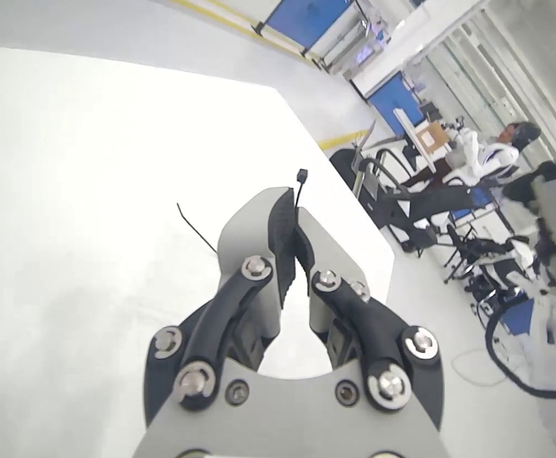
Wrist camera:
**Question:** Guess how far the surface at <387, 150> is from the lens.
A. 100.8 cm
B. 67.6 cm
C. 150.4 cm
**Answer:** C.

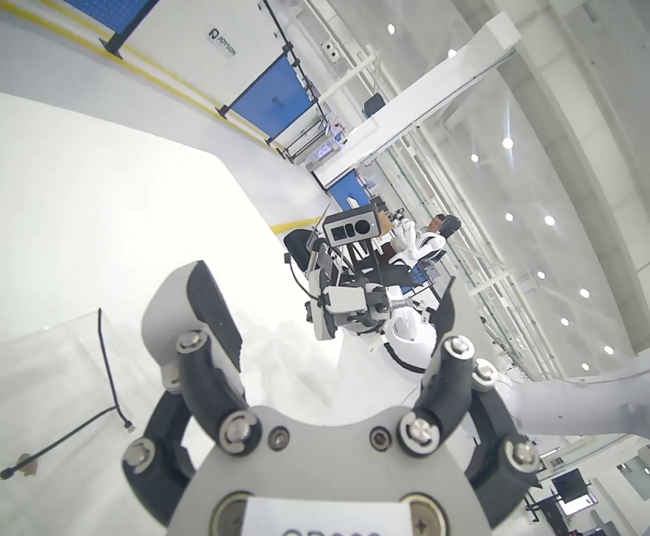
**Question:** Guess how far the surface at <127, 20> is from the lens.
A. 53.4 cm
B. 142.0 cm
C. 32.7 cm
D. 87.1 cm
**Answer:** B.

